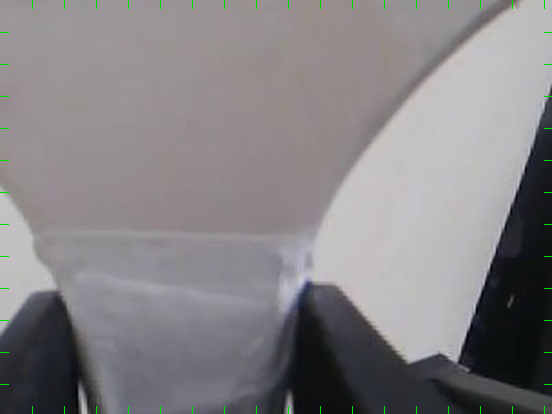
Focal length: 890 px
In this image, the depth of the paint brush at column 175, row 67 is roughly 9 centimeters.
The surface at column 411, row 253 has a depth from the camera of 42 centimeters.
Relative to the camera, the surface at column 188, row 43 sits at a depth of 9 centimeters.
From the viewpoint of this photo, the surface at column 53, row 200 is 10 centimeters away.
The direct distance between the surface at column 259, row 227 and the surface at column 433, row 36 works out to 3 centimeters.
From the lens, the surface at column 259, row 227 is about 10 centimeters away.
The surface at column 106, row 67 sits 9 centimeters from the camera.
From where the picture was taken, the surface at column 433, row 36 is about 9 centimeters away.
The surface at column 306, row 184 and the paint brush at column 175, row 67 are 2 centimeters apart.
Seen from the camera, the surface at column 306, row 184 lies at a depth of 10 centimeters.
